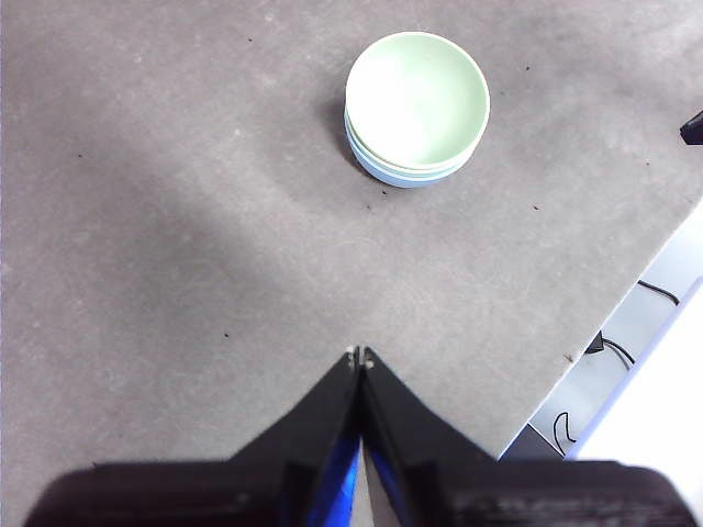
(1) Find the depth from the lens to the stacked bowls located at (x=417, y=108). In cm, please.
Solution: 53.4 cm
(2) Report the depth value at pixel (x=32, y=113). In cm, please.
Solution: 52.1 cm
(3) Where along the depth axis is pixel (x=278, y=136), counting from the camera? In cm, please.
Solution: 54.0 cm
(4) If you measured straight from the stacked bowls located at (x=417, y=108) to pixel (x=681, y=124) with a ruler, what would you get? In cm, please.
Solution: 32.9 cm
